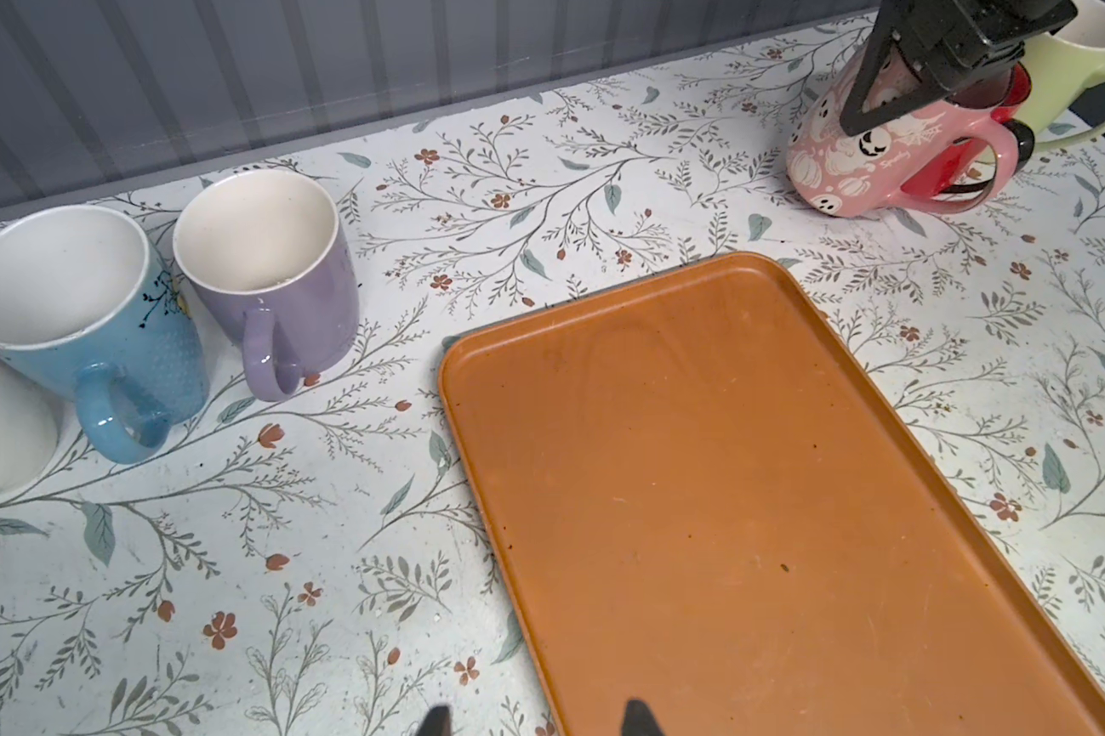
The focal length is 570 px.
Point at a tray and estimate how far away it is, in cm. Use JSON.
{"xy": [752, 568], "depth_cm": 32.5}
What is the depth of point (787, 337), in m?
0.41
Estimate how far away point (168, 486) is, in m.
0.33
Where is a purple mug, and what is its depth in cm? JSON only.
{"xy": [259, 240], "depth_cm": 35.3}
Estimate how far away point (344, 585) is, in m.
0.31
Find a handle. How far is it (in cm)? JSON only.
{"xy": [128, 438], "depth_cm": 26.3}
